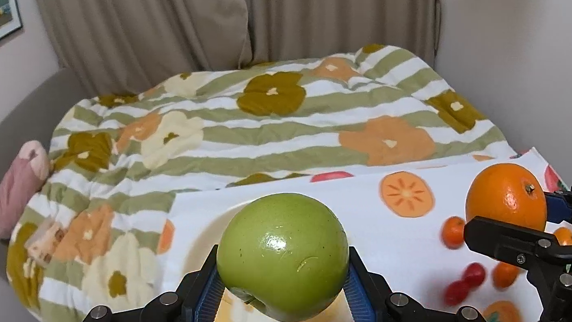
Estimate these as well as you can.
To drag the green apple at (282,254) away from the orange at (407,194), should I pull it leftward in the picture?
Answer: Yes.
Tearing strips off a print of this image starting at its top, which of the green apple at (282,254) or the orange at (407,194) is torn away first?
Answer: The orange.
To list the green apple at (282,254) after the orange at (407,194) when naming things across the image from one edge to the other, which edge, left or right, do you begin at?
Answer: Right.
